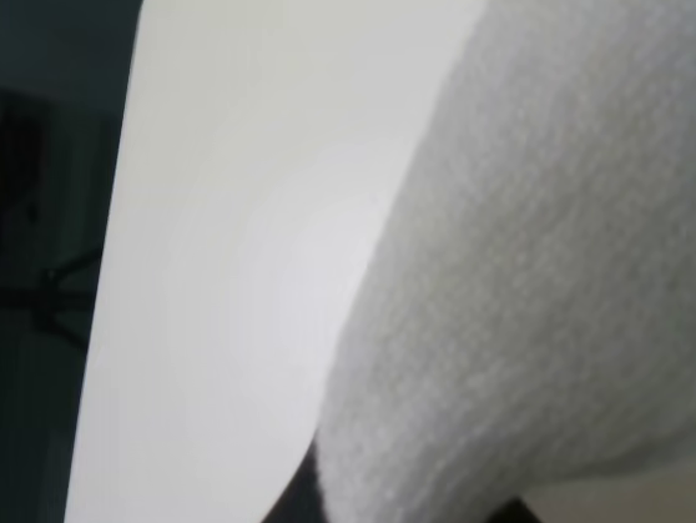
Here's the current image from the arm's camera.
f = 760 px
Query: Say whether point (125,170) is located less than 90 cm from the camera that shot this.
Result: yes
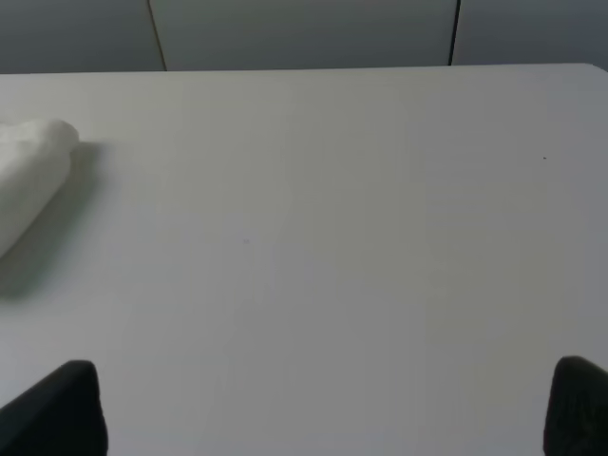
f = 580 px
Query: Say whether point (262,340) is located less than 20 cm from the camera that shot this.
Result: no
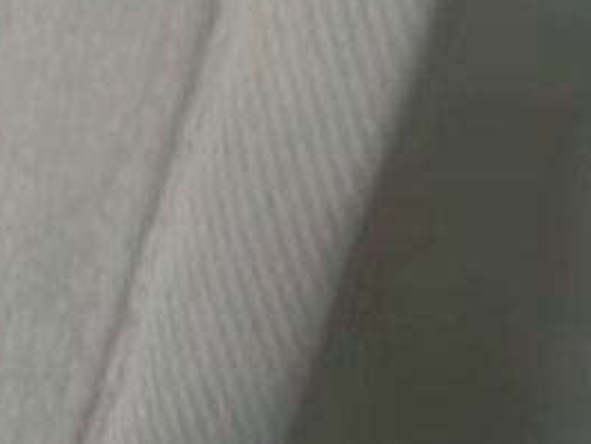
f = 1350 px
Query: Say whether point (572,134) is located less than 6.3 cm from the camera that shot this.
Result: no
